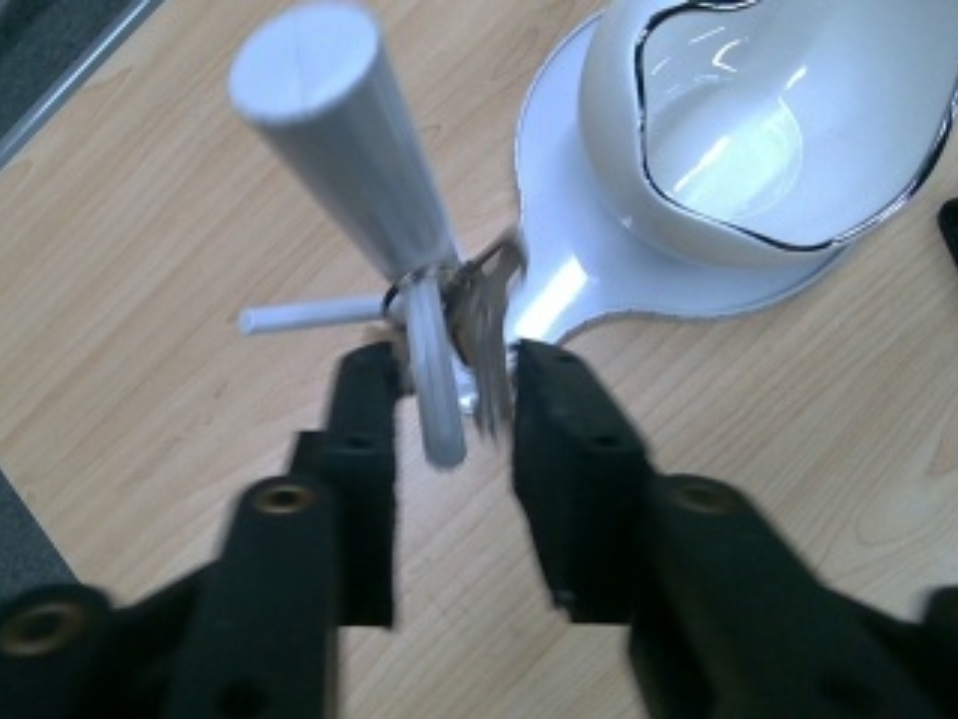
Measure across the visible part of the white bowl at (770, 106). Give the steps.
Physical span ≈ 12.9 cm
Opposite edges: (582, 133), (944, 133)
Span in pixels = 944 - 582 = 362 px
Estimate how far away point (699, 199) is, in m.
0.301
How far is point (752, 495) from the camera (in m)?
0.296
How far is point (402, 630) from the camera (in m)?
0.320
